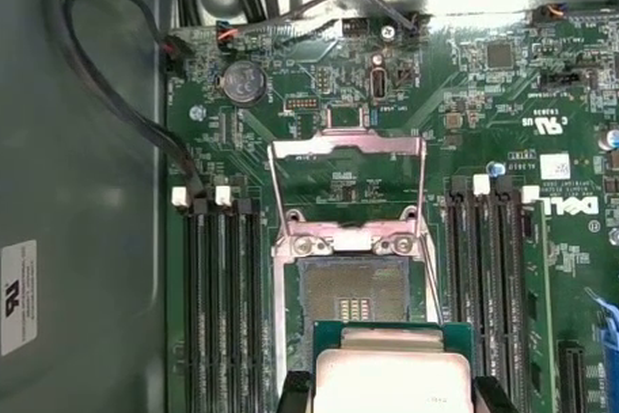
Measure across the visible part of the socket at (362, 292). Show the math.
Actual size ≈ 5.1 cm
Edges: (298, 297), (408, 289)
Size in the image = √((408 − 298)² + (297 − 289)²) = 110 px
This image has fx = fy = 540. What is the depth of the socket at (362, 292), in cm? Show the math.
Distance from the camera = focal length × actual size ÷ size in the image = 540 × 5.1 ÷ 110 = 25.0 cm
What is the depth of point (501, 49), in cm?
25.4
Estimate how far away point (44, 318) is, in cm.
16.7
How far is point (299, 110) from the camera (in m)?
0.261
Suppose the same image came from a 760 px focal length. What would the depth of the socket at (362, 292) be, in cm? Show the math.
Distance from the camera = focal length × actual size ÷ size in the image = 760 × 5.1 ÷ 110 = 35.2 cm
